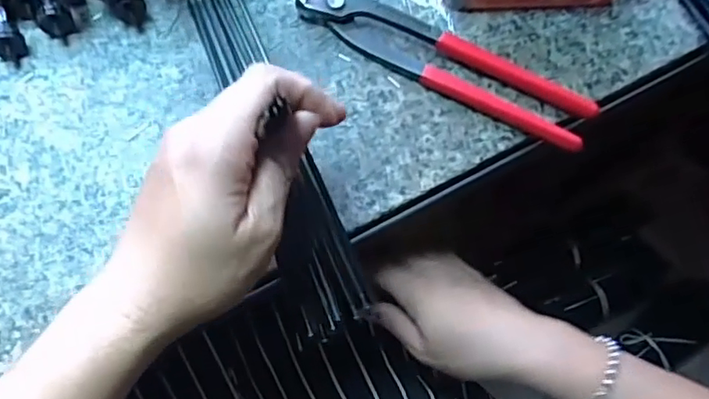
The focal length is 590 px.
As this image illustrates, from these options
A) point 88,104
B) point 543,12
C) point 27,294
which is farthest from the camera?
point 543,12

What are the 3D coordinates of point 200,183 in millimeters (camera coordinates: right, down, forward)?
(-60, -6, 223)

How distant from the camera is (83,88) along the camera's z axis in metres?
0.358

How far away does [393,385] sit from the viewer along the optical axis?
0.451 m

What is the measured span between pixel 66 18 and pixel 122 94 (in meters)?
0.059

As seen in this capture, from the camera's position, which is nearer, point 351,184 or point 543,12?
point 351,184

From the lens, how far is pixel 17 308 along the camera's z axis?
0.312m

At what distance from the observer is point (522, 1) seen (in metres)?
0.393

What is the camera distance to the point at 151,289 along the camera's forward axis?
0.731 ft

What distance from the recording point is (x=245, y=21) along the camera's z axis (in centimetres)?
38.1

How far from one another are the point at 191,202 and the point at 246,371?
0.994 ft

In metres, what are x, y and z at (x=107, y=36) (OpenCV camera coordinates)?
(-0.157, -0.103, 0.370)

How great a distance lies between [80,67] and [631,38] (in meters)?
0.357

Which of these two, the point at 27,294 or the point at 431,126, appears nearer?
the point at 27,294

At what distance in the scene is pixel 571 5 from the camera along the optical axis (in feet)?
1.300

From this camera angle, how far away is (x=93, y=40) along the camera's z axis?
1.208 ft

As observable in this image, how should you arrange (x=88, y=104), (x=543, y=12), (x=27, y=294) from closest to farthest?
(x=27, y=294) → (x=88, y=104) → (x=543, y=12)

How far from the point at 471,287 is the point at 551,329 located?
0.055 metres

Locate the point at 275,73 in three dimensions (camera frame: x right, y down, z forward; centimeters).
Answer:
(-3.2, -5.0, 23.5)

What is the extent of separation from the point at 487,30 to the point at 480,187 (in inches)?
25.29

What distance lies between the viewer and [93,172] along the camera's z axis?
0.340 meters

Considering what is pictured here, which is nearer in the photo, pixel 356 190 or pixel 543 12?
pixel 356 190

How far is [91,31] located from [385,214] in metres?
0.220
